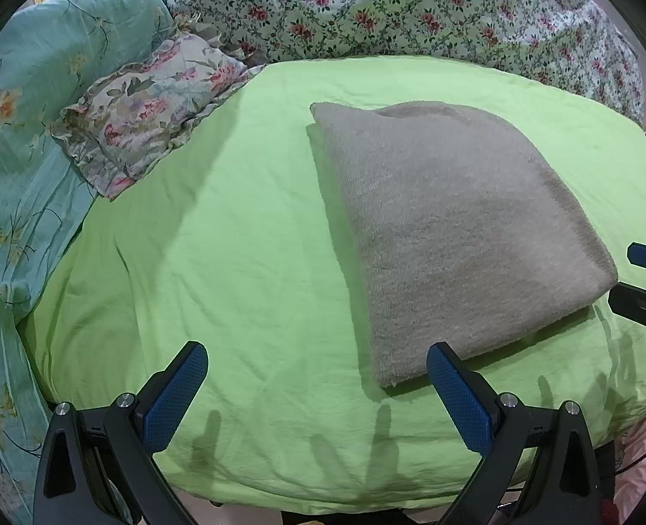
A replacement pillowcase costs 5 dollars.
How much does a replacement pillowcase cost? A replacement pillowcase costs 5 dollars.
Which is at a greater distance from the camera, the light green sheet at 220,245 or the floral ruffled pillow at 147,107? Answer in a sentence. Comparing how far the light green sheet at 220,245 and the floral ruffled pillow at 147,107 are from the camera, the farther is the floral ruffled pillow.
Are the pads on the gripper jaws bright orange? No, they are dark blue.
The spot at 446,232 nearer to the lens than pixel 159,134? Reply YES or NO. YES.
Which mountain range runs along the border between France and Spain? The Pyrenees run along the border between France and Spain.
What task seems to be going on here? Folding or handling a cloth.
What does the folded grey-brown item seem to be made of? Soft, fuzzy fabric.
